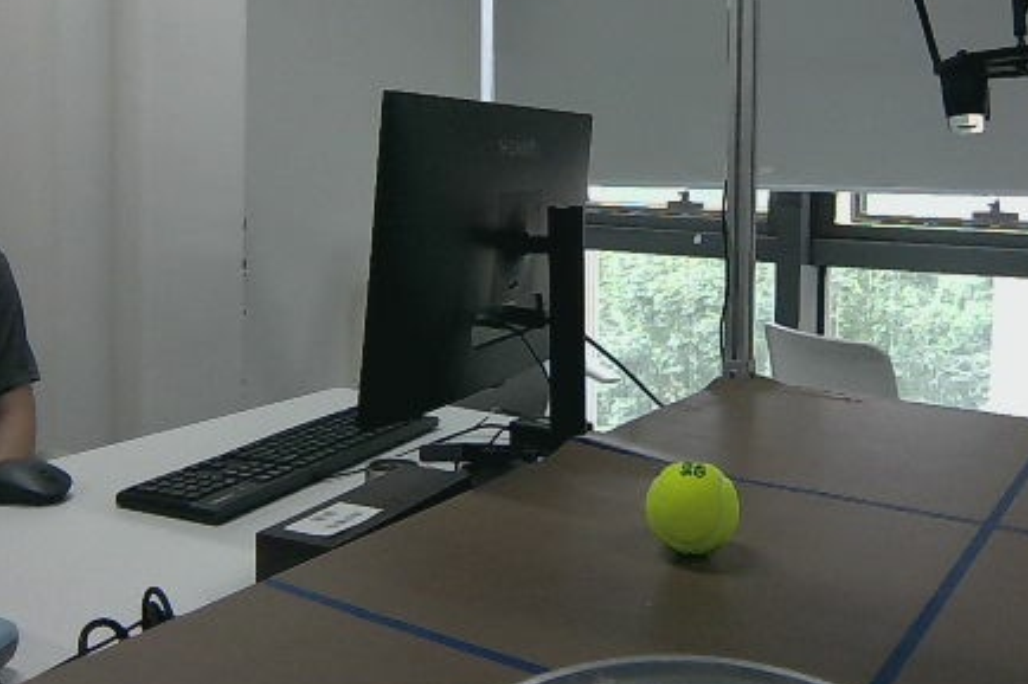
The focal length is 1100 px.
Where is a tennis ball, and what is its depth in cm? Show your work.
Position in the image: (695, 498)
Edge pixels: (691, 462), (691, 555)
Size in the image = 555 - 462 = 93 px
Physical size: about 6.5 cm
Depth = focal length * physical size / size in the image = 1100 * 6.5 / 93 = 76.9 cm
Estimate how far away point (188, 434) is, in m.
1.487
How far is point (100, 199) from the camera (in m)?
2.427
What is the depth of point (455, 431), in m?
1.467
